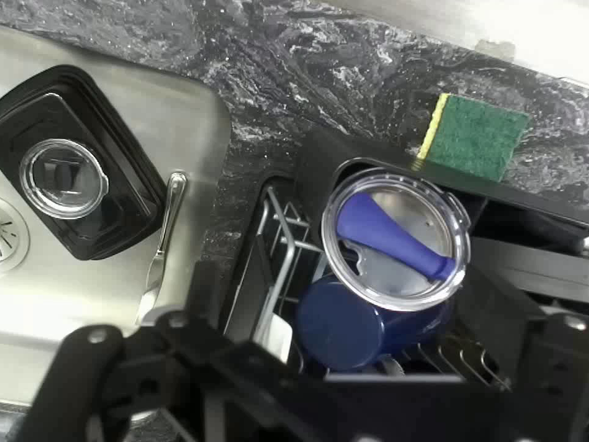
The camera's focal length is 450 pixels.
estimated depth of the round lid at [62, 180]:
18.3 inches
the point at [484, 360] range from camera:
17.9 inches
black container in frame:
true
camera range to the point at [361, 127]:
16.5 inches
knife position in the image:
[169, 224]
